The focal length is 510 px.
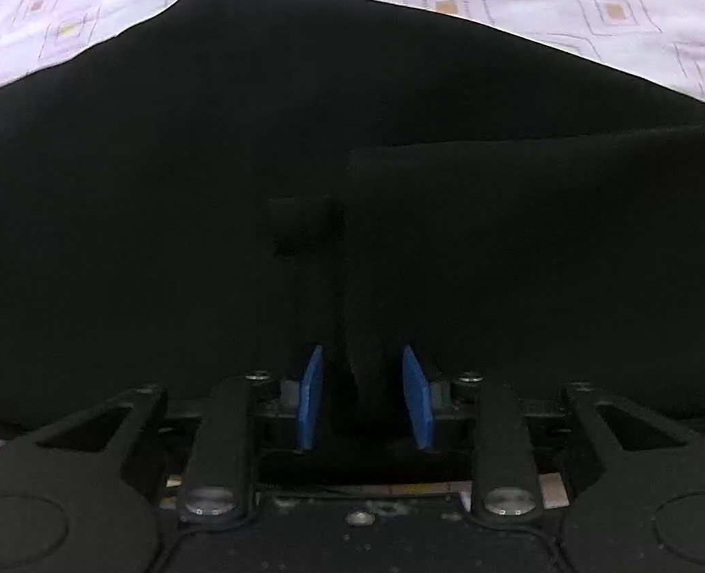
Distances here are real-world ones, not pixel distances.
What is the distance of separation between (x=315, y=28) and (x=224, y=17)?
38mm

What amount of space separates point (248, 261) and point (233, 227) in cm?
1.3

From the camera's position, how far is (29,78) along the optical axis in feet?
0.615

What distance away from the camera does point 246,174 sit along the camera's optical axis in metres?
0.159

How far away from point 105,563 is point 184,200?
132 millimetres

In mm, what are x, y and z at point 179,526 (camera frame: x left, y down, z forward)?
(21, 30, 55)

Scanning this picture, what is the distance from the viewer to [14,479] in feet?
0.182

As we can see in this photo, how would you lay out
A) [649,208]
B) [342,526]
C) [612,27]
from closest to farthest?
[342,526], [649,208], [612,27]

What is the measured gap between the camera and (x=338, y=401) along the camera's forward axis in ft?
0.451

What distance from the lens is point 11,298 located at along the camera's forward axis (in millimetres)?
163

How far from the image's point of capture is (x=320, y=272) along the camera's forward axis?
5.80 inches

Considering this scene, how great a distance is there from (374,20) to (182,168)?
3.38 inches

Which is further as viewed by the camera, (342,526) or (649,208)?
(649,208)

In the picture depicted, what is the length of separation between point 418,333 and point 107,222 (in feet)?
0.367

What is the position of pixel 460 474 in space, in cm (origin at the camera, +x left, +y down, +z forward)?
(-2.9, 5.1, 12.9)

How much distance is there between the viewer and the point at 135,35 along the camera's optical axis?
0.177m

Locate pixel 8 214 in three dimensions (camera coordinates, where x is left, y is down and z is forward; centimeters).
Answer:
(14.0, -2.6, 17.1)

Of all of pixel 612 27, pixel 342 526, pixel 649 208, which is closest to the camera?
pixel 342 526

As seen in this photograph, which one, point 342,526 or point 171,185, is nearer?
point 342,526

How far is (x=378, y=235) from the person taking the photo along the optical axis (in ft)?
0.469

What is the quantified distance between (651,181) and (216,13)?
0.168 m

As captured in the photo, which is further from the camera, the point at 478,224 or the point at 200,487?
the point at 478,224

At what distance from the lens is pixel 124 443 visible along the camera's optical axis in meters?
0.071
